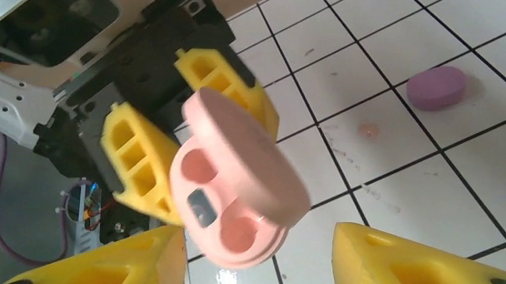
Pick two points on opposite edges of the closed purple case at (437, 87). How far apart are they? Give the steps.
Physical span ≈ 4.5 cm
Edge pixels: (431, 68), (444, 107)
Span in the image = √((444 − 431)² + (107 − 68)²) = 41 px
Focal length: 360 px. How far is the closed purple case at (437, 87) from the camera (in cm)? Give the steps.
Distance from the camera = focal length × physical span ÷ span in the image = 360 × 4.5 ÷ 41 = 39.5 cm
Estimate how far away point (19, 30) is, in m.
0.12
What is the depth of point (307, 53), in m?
0.53
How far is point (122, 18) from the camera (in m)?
0.18
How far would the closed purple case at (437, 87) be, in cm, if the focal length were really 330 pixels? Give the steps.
Distance from the camera = focal length × physical span ÷ span in the image = 330 × 4.5 ÷ 41 = 36.2 cm
